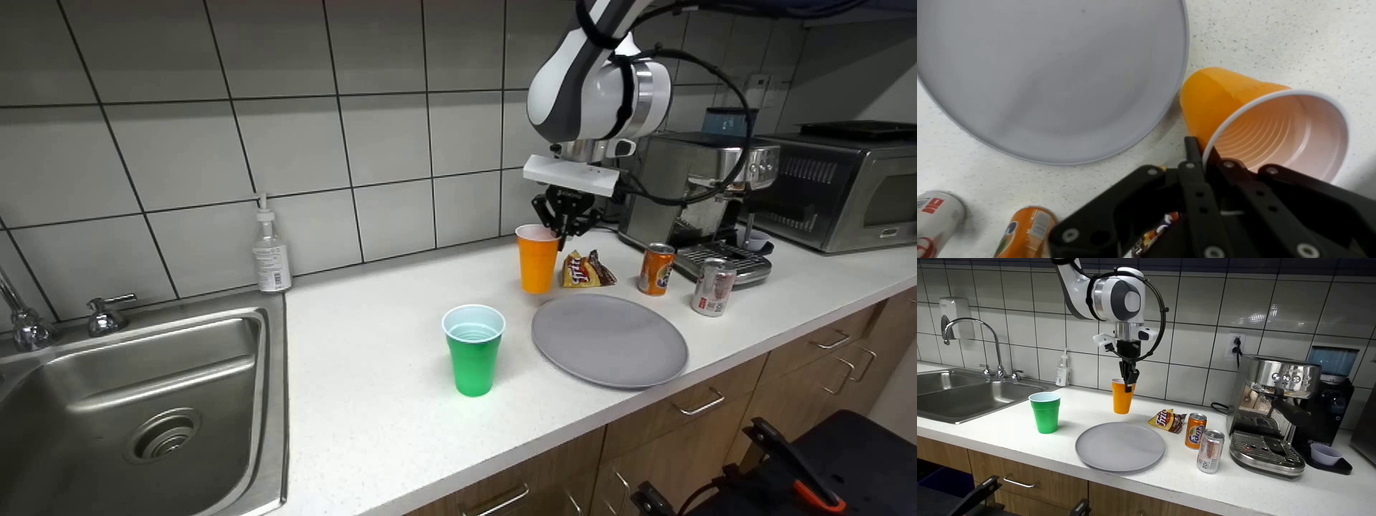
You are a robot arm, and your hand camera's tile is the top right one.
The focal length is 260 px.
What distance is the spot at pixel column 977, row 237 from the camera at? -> It's roughly 35.5cm from the lens.
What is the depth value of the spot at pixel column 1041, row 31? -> 25.8cm.
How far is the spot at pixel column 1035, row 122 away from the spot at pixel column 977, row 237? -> Somewhere around 19.8cm.
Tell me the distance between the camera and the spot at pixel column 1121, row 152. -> Maybe 30.8cm.
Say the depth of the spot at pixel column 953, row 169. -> Estimated at 31.0cm.
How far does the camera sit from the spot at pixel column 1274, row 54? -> I'd say 29.7cm.
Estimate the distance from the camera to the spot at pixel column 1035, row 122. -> Roughly 29.4cm.
